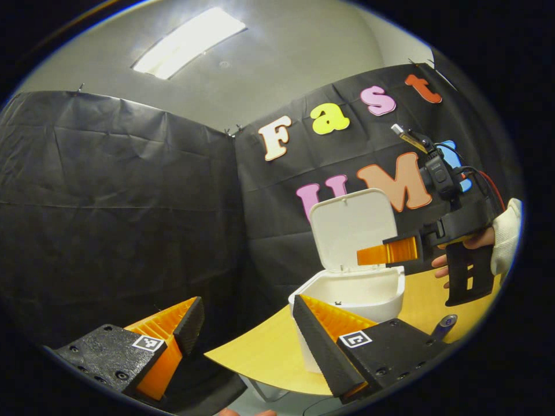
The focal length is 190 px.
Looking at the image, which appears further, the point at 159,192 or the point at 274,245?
the point at 274,245

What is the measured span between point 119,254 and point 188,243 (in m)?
0.342

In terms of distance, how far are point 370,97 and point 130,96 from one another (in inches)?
77.29

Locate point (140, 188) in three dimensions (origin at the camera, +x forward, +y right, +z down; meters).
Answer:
(0.591, -0.551, -0.094)

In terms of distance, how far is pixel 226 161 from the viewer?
3.806ft

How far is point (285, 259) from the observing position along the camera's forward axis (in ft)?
3.635

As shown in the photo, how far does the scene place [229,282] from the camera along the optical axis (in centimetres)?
94.2

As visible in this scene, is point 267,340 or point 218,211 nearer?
point 267,340

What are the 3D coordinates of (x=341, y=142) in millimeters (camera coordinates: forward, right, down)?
(910, 364, -403)

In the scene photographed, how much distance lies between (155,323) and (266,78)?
2.190m

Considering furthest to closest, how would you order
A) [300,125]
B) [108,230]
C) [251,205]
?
[251,205] → [300,125] → [108,230]

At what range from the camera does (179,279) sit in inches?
26.12

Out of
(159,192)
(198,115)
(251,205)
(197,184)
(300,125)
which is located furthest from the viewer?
(198,115)

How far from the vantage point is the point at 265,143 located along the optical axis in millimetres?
1142

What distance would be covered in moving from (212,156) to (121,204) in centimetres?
67.4

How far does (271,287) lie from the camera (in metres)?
1.151

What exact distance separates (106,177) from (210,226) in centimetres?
59.6

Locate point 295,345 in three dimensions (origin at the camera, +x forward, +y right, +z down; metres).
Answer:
(0.438, 0.088, 0.504)

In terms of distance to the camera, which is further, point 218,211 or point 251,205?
point 251,205

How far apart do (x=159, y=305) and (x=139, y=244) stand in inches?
12.18

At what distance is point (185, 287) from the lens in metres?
0.679

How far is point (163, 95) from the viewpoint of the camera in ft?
4.420

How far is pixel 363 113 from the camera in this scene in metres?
0.821
